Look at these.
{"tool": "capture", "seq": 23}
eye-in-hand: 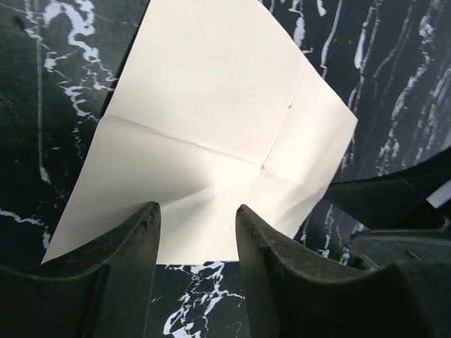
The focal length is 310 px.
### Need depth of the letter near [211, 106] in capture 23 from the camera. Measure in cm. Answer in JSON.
{"answer_cm": 14.5}

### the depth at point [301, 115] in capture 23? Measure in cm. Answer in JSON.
{"answer_cm": 20.1}

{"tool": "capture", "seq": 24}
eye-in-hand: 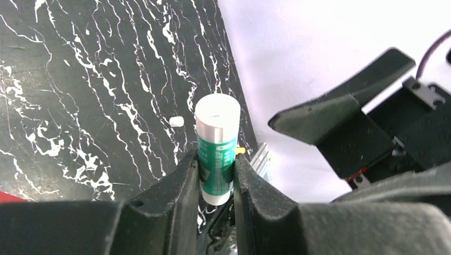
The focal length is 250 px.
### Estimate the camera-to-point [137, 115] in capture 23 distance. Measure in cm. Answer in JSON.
{"answer_cm": 12.0}

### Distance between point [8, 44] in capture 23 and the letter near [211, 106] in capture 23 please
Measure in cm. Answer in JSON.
{"answer_cm": 8.4}

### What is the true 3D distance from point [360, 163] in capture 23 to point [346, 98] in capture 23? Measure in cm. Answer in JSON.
{"answer_cm": 10.5}

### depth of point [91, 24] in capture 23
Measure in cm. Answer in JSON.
{"answer_cm": 9.5}

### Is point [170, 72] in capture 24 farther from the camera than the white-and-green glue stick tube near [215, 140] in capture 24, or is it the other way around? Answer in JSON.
{"answer": "point [170, 72] in capture 24"}

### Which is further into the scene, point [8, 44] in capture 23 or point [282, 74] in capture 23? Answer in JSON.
{"answer": "point [282, 74] in capture 23"}

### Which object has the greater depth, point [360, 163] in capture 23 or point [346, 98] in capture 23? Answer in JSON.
{"answer": "point [360, 163] in capture 23"}

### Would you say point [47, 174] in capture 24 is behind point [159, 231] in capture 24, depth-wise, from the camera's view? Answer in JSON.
{"answer": true}

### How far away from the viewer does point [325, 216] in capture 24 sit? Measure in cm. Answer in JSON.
{"answer_cm": 3.3}

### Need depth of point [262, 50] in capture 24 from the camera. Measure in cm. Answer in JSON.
{"answer_cm": 71.3}

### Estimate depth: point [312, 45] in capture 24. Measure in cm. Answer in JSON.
{"answer_cm": 65.2}

